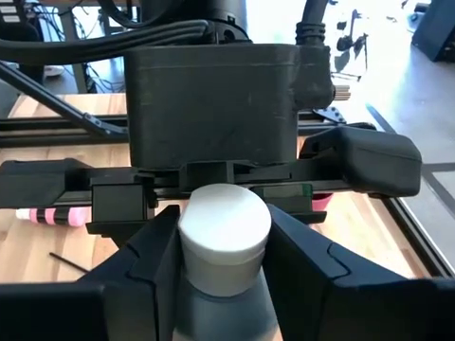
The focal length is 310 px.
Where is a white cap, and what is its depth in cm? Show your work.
Position in the image: (227, 219)
Edges: (207, 292), (234, 185)
Size in the image = √((234 - 207)² + (292 - 185)²) = 110 px
Physical size ≈ 3.3 cm
Depth = focal length · physical size / size in the image = 310 · 3.3 / 110 = 9.3 cm
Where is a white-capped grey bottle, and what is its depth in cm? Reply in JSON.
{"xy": [227, 313], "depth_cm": 8.9}
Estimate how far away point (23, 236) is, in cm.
47.1
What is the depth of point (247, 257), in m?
0.080
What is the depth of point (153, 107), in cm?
8.2
